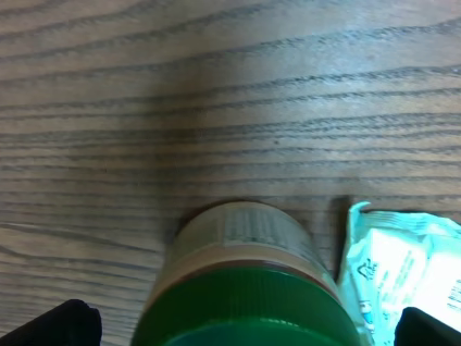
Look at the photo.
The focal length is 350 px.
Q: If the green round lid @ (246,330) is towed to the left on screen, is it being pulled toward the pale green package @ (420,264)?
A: no
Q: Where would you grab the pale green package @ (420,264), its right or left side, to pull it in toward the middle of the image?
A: left
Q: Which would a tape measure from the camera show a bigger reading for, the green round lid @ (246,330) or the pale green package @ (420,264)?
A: the pale green package
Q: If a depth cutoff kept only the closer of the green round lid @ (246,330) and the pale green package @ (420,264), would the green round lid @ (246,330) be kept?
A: yes
